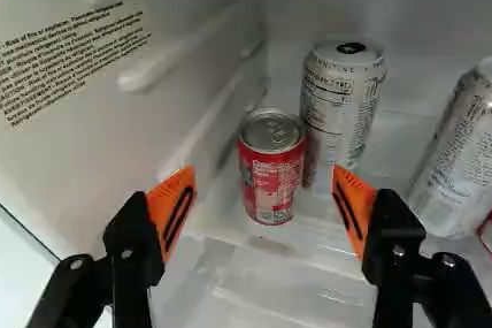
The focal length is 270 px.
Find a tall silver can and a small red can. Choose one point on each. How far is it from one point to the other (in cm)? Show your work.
Tall silver can: pixel (340, 108), depth ~ 21.6 cm
Small red can: pixel (271, 173), depth ~ 22.0 cm
Gap in the image plane ~ 7.5 cm
Depth gap = 22.0 - 21.6 = 0.4 cm
Distance = sqrt(gap in the image plane**2 + depth gap**2) = sqrt(7.5**2 + 0.4**2) = 7.5 cm
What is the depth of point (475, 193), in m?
0.21
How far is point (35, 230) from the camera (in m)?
0.14
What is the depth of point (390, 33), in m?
0.37
